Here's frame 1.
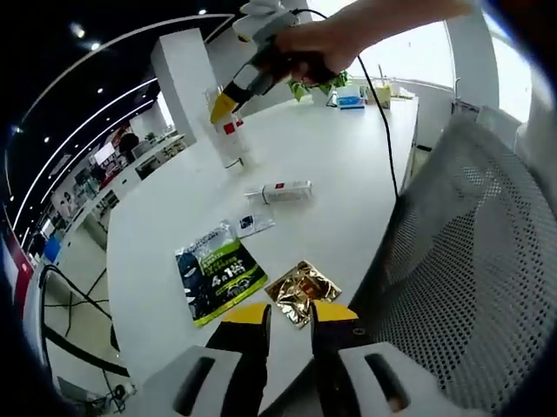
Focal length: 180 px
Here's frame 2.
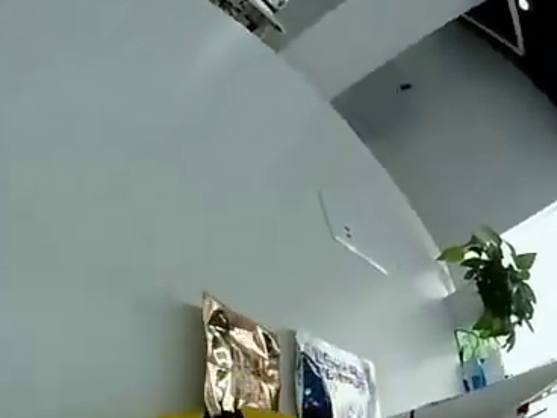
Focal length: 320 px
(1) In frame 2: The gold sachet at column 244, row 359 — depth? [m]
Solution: 0.116 m
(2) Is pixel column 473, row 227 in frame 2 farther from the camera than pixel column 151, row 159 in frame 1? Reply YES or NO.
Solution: NO
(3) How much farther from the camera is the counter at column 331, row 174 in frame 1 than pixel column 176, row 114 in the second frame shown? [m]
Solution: 0.149 m
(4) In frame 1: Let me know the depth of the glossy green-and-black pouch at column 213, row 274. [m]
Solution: 0.235 m
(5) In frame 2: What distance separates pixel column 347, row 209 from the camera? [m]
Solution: 0.409 m
